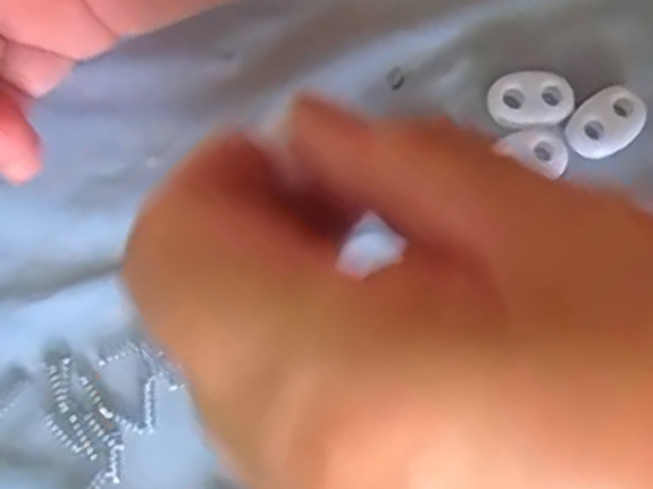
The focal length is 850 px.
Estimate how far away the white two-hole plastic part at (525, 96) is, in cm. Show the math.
Edge pixels: (486, 102), (574, 95)
Real size: about 2.3 cm
Size in pixels = sqrt((574 - 486)^2 + (102 - 95)^2) = 88 px
Depth = focal length * real size / size in pixels = 850 * 2.3 / 88 = 22.2 cm
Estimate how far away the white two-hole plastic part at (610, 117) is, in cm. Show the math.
Edge pixels: (573, 151), (637, 95)
Real size: about 2.2 cm
Size in pixels = sqrt((637 - 573)^2 + (151 - 95)^2) = 85 px
Depth = focal length * real size / size in pixels = 850 * 2.2 / 85 = 22.0 cm
